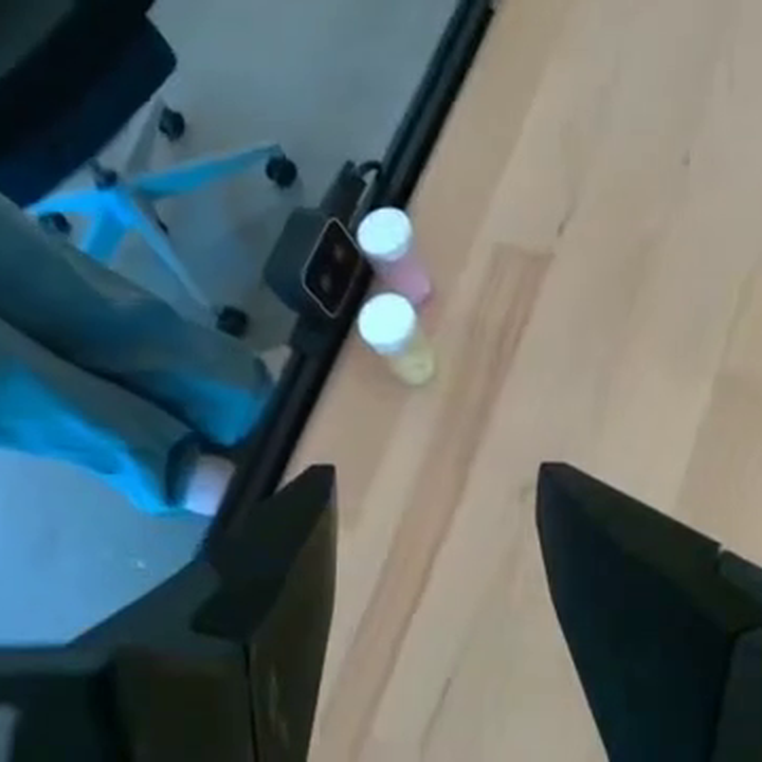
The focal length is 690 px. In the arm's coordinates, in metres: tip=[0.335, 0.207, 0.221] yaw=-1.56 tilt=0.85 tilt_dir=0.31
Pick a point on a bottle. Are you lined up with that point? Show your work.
Bottle: pixel (390, 324)
Spot straight below the gripper: (572, 618)
Error right in the image ≈ -0.063 m
Error up in the image ≈ 0.124 m
Image right, in the arm's axes = (cos(yaw), sin(yaw)) = (cos(-1.56), sin(-1.56)) = (0.011, -1.000)
Image up, in the arm's axes = (-sin(yaw), cos(yaw)) = (1.000, 0.011)
Move = error right × image right + error up × image up = -0.063 × (0.011, -1.000) + 0.124 × (1.000, 0.011) = (0.123, 0.064) m
Target = tip + move = (0.335, 0.207) + (0.123, 0.064) = (0.458, 0.271) m
Length of the move = √(0.123² + 0.064²) = 0.139 m
Lined up (within 0.02 m)? 0.139 ≥ 0.02, so no
